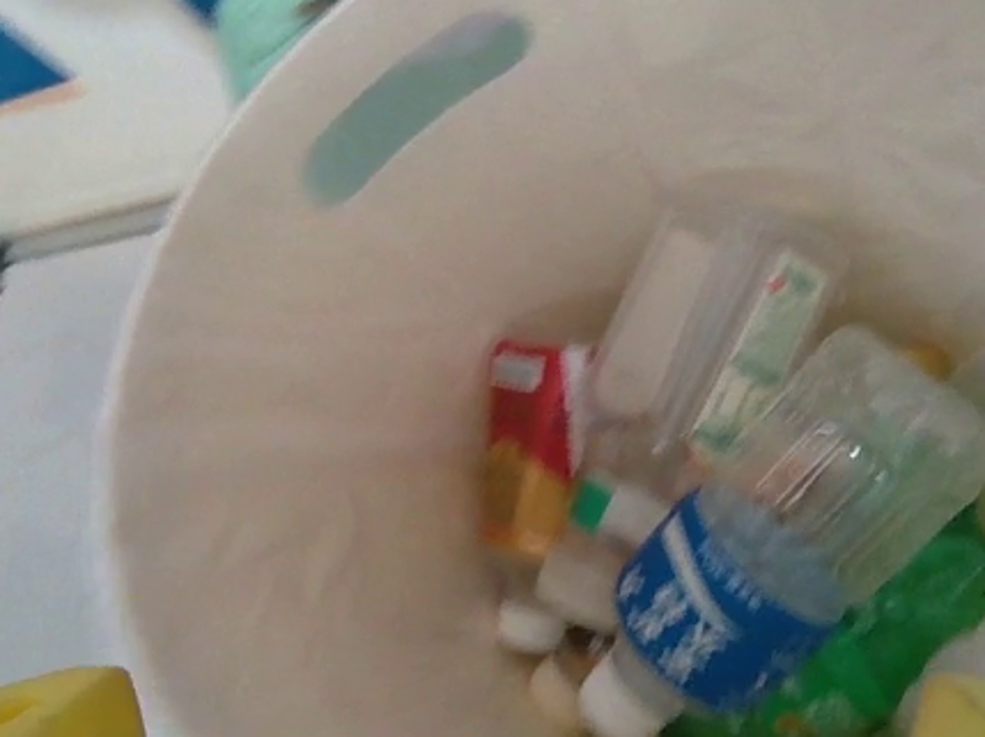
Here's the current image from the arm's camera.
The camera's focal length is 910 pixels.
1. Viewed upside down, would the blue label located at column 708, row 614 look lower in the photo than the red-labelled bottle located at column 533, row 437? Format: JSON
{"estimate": "no"}
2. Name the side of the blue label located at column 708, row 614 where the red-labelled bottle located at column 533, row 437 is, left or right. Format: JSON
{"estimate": "left"}
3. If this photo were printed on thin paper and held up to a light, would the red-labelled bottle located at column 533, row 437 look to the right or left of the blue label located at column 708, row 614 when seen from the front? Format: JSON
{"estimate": "left"}
